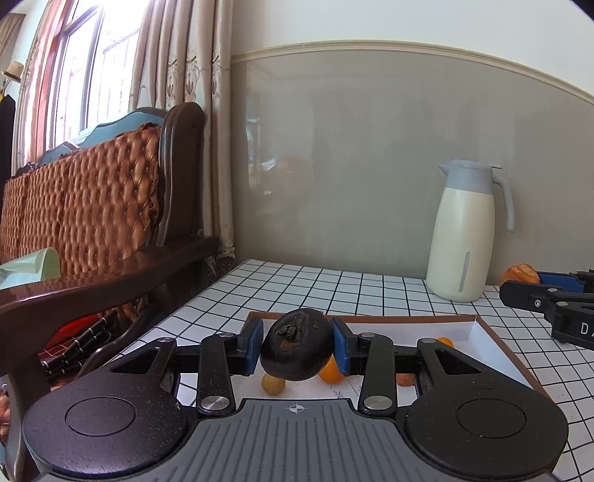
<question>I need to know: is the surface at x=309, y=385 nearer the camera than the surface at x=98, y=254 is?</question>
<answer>Yes.</answer>
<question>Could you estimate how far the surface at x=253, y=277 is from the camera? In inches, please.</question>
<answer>23.6 inches.</answer>
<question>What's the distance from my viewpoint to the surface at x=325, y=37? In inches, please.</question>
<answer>21.3 inches.</answer>
